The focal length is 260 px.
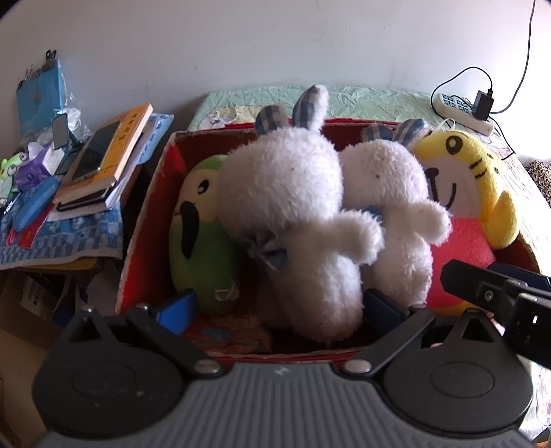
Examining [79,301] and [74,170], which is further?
[79,301]

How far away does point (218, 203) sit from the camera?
0.137 meters

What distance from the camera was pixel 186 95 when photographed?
1.863 ft

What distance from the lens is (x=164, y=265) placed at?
0.177 metres

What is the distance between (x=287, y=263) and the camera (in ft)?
0.426

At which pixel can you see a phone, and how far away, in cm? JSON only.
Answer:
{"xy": [96, 150], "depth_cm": 37.6}

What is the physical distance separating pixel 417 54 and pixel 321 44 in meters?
0.257

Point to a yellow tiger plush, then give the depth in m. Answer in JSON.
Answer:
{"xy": [475, 172], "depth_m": 0.153}

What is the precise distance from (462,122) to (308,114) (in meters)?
0.554

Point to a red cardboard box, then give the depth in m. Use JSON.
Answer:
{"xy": [147, 220], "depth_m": 0.160}

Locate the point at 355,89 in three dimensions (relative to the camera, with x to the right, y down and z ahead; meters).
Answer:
(0.179, -0.350, 0.556)

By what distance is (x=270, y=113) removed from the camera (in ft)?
0.591

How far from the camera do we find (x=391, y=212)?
0.145 m

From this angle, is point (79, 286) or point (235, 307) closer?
point (235, 307)

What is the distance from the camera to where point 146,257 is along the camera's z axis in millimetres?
154

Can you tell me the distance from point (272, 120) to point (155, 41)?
0.542 metres

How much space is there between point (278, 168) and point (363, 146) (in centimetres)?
6.8

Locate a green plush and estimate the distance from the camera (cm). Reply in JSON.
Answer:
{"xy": [199, 241], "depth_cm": 16.4}

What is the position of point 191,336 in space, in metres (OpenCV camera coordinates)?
(-0.074, 0.086, 0.184)

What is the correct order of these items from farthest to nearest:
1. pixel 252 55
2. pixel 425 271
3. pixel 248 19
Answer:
pixel 252 55 > pixel 248 19 > pixel 425 271

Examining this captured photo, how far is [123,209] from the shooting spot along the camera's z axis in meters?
0.379
